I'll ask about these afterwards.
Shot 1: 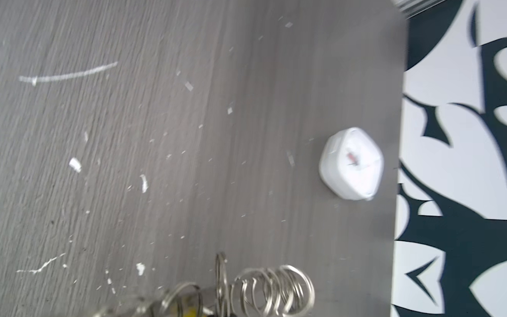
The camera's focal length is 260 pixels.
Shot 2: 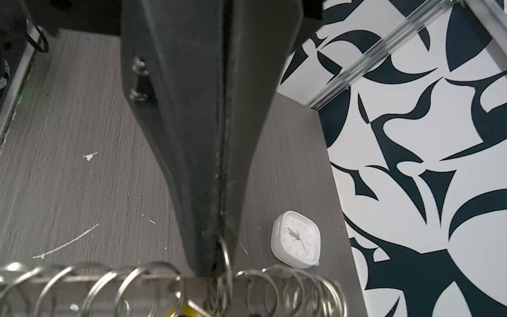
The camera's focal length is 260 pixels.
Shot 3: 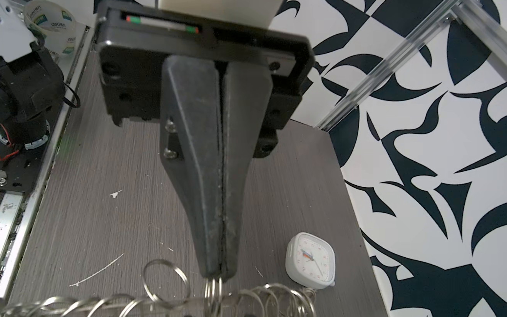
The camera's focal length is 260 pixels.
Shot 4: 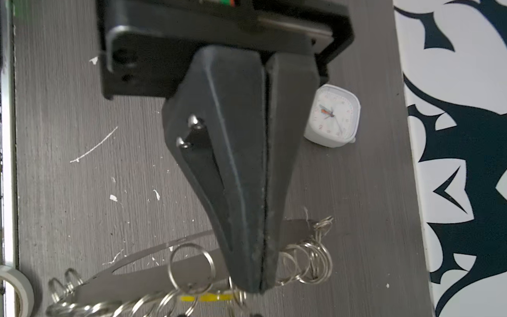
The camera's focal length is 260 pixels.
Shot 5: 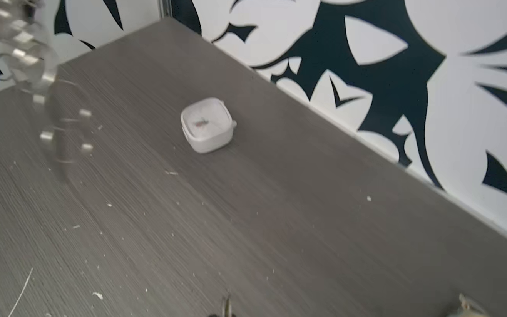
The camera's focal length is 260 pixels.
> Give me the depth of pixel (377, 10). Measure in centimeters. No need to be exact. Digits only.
48
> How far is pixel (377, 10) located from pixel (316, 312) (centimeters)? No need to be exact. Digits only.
46
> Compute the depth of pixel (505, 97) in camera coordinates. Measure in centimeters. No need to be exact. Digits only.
43
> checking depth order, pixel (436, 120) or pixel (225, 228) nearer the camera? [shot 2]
pixel (225, 228)
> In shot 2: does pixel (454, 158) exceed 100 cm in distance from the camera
No
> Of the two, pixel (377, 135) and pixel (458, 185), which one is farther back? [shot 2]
pixel (377, 135)
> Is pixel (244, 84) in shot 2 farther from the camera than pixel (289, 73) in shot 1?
No
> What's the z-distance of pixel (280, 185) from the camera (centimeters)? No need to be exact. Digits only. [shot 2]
60
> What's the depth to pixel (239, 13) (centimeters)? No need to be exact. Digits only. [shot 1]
35
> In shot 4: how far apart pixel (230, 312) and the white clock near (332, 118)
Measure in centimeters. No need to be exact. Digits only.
35
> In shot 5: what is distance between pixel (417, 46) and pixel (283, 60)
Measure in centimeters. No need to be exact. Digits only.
27
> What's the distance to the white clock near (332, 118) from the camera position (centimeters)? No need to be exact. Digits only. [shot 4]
48
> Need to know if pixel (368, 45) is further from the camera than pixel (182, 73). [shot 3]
Yes
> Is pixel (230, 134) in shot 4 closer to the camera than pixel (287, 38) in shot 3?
Yes
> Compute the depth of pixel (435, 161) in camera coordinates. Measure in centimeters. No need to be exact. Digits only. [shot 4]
59
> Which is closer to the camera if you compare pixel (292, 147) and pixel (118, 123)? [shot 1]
pixel (118, 123)
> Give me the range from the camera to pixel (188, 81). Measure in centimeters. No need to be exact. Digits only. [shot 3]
10
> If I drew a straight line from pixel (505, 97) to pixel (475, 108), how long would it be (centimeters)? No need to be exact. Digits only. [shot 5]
4
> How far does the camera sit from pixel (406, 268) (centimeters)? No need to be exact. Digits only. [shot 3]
64
